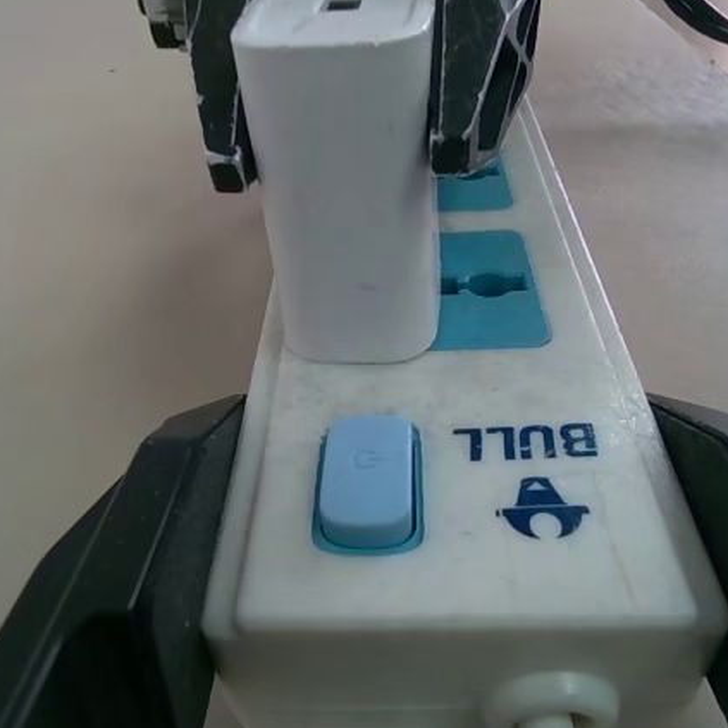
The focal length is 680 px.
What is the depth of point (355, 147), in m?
0.076
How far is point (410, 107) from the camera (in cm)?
7.5
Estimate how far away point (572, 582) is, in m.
0.072
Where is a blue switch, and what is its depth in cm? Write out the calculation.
Position in the image: (369, 475)
Endpoints: (319, 484), (419, 484)
Size in pixels = 419 - 319 = 100 px
Physical size ≈ 1.2 cm
Depth = focal length * physical size / size in pixels = 680 * 1.2 / 100 = 8.2 cm
